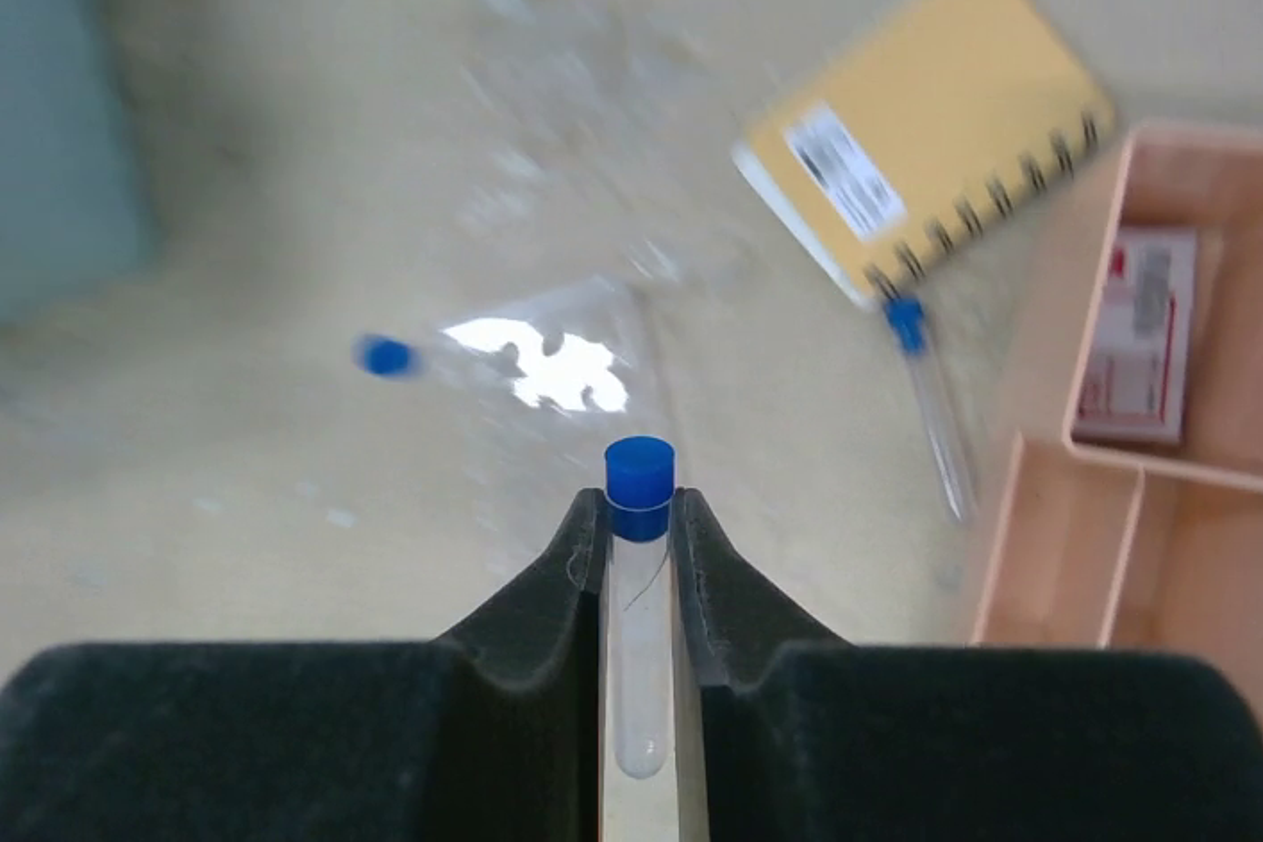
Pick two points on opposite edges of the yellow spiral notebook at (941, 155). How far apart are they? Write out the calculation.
Actual span ≈ 8.2 cm
Endpoints: (854, 47), (995, 222)
Apparent span = √((995 - 854)² + (222 - 47)²) = 225 px
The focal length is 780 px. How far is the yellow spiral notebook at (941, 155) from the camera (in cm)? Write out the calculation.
Depth = focal length × actual span / apparent span = 780 × 8.2 / 225 = 28.4 cm
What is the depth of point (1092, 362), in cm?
26.0
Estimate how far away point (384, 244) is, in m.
0.338
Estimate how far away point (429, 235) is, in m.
0.333
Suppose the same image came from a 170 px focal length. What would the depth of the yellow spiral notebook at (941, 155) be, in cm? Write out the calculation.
Depth = focal length × actual span / apparent span = 170 × 8.2 / 225 = 6.2 cm
